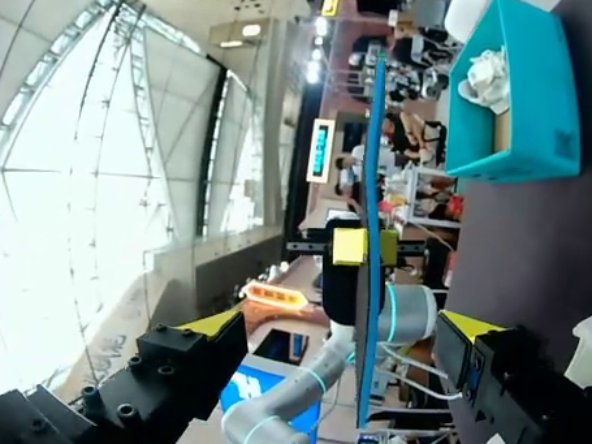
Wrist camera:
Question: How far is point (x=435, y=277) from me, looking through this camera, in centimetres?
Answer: 233

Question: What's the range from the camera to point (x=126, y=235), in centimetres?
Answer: 394

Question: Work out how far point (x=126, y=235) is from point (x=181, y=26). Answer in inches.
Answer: 150

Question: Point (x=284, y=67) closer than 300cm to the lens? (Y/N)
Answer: N

